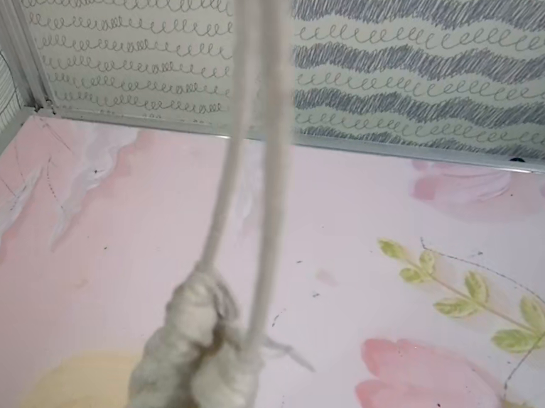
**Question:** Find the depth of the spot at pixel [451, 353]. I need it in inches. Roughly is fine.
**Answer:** approximately 16 inches

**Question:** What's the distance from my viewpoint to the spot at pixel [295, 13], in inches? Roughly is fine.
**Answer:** approximately 21 inches

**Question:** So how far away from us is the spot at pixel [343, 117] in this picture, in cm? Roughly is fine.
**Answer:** approximately 62 centimeters

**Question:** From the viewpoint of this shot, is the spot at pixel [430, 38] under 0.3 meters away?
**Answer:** nope

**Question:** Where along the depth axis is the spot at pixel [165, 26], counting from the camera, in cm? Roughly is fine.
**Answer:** approximately 57 centimeters

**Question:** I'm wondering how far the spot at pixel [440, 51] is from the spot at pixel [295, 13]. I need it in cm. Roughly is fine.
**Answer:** approximately 15 centimeters

